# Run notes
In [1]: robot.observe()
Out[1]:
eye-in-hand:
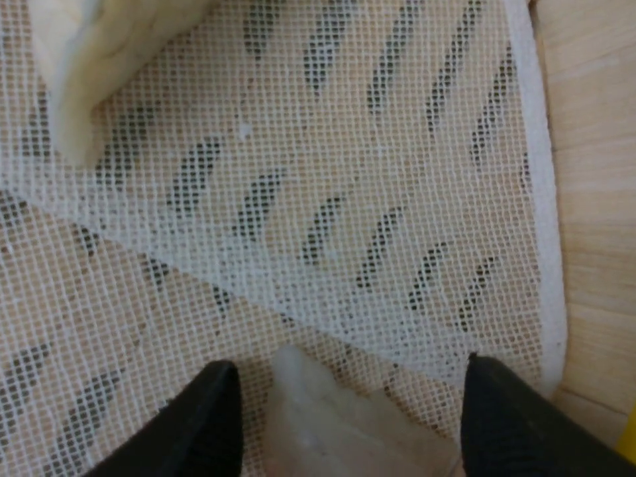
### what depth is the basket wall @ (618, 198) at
Around 12.6 cm.

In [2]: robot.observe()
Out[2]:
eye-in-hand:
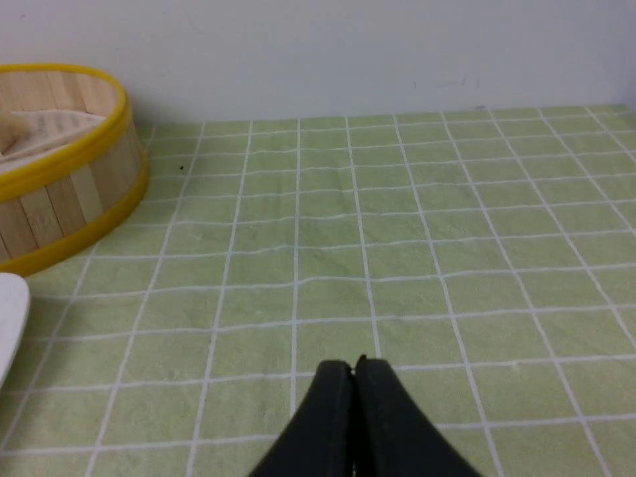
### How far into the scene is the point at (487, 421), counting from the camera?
Around 29.8 cm.

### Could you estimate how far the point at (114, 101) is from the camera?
Around 53.4 cm.

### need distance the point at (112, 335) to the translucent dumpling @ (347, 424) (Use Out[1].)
Around 4.9 cm.

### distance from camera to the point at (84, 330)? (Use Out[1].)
Around 11.2 cm.

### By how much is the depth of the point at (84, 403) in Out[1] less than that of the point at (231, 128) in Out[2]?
49.9 cm.

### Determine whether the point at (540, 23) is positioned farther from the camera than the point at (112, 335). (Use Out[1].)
Yes.

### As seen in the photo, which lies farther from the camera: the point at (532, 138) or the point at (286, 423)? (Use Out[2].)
The point at (532, 138).

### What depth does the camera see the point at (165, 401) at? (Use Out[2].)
Around 31.7 cm.

